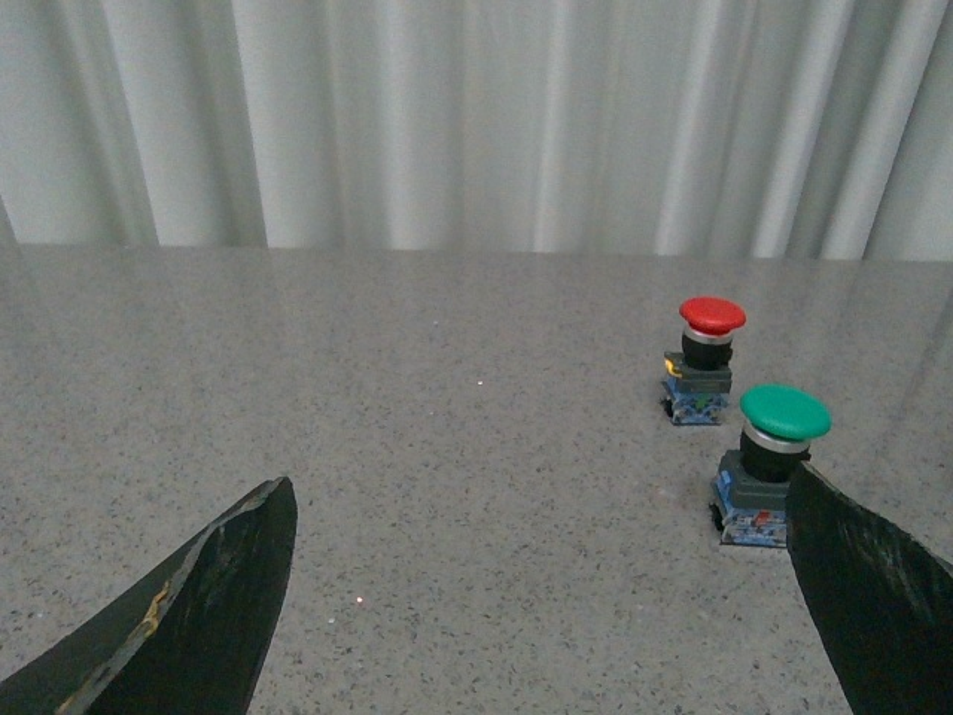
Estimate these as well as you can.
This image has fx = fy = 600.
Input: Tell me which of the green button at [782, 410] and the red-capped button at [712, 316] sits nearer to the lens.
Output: The green button
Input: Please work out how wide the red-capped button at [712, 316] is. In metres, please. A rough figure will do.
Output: 0.04 metres
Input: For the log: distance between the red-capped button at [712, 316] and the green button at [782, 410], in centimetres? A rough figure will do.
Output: 10 centimetres
